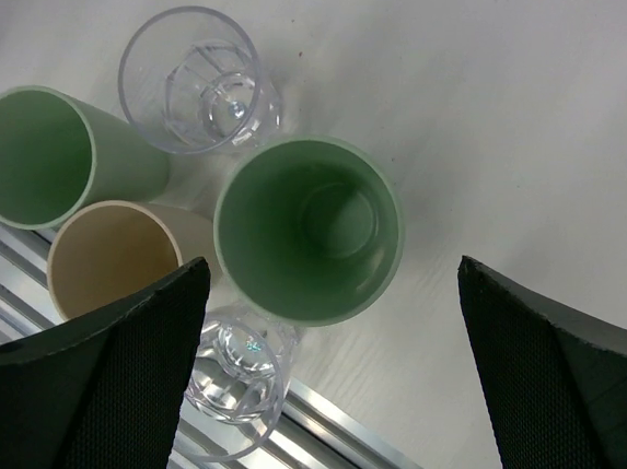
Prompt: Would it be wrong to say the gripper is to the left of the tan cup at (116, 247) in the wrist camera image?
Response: Yes

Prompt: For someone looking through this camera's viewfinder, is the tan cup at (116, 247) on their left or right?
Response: Left

